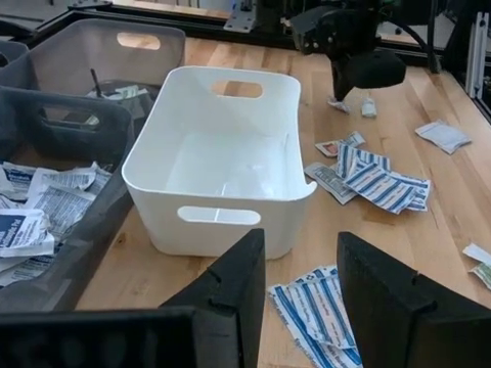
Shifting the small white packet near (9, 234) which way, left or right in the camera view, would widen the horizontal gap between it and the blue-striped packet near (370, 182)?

left

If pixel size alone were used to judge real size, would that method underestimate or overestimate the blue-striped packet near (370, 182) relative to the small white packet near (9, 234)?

underestimate

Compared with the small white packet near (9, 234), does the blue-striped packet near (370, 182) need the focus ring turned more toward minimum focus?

no

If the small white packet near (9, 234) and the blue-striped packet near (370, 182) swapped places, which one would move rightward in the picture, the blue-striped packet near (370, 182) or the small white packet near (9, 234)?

the small white packet

